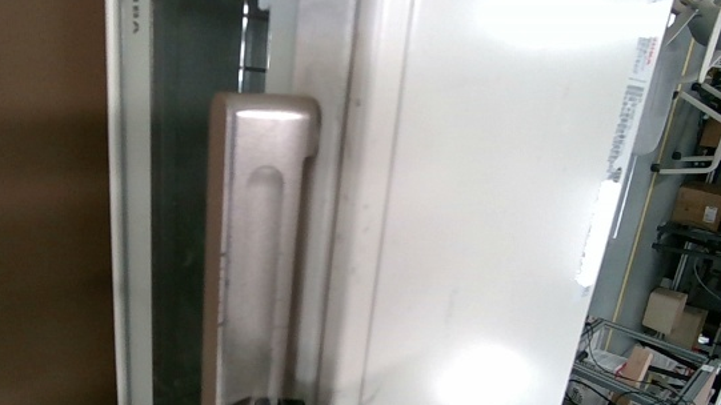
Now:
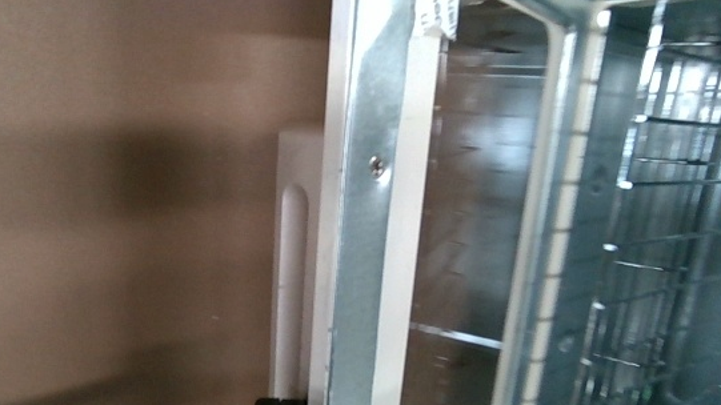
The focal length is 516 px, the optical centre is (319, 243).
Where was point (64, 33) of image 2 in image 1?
out of view
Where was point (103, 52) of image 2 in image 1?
out of view
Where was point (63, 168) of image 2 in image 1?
out of view
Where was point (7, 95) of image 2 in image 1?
out of view
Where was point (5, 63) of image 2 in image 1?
out of view
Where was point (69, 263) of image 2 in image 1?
out of view
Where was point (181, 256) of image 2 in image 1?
out of view
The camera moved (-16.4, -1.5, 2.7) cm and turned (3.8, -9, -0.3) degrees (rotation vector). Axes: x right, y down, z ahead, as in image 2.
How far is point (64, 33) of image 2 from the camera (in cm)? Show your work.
In image 1: out of view, so can't triangulate
Estimated depth ≈ 15.7 cm
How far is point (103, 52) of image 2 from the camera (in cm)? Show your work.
In image 1: out of view, so can't triangulate
Estimated depth ≈ 16.4 cm
